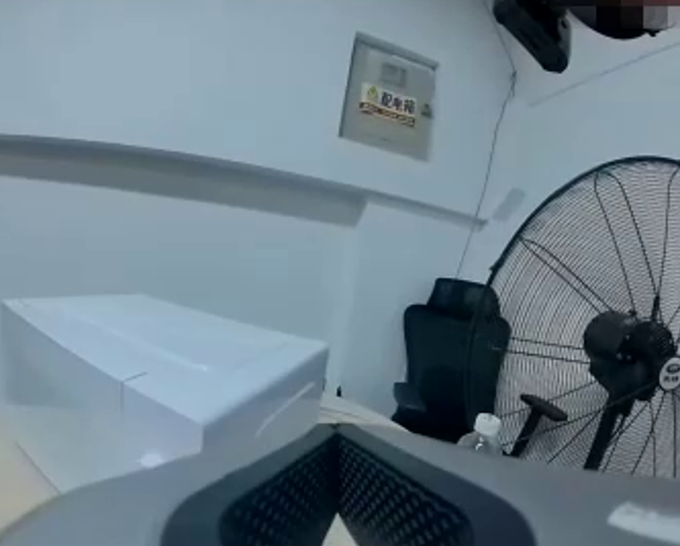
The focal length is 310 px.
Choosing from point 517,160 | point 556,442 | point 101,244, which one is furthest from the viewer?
point 517,160

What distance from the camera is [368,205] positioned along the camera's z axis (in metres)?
1.346

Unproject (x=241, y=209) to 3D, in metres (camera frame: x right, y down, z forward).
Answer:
(-0.425, -0.278, 1.288)

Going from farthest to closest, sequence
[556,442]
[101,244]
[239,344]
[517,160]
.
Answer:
[517,160] > [101,244] > [556,442] > [239,344]

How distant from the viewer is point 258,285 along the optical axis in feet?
4.364

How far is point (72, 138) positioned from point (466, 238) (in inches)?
71.97

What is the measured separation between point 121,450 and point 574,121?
1762mm

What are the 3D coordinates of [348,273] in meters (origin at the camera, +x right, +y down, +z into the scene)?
(0.038, 0.000, 1.417)

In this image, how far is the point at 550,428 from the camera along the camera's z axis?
1.025m

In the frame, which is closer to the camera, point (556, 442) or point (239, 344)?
point (239, 344)

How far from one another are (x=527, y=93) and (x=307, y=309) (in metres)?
1.605

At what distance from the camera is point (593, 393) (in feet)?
3.004

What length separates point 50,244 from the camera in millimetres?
1050

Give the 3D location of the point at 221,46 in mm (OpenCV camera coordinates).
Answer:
(-492, -962, 1080)

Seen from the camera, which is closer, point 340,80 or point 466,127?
point 340,80

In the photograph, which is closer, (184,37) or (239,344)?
(239,344)

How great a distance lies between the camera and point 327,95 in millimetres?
1222

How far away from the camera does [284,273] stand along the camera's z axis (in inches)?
53.45

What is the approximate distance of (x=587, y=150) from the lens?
1.065 metres

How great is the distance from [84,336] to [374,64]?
1541 millimetres

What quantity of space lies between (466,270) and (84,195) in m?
1.836

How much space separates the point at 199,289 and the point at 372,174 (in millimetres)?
903

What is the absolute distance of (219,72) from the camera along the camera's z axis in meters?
1.089
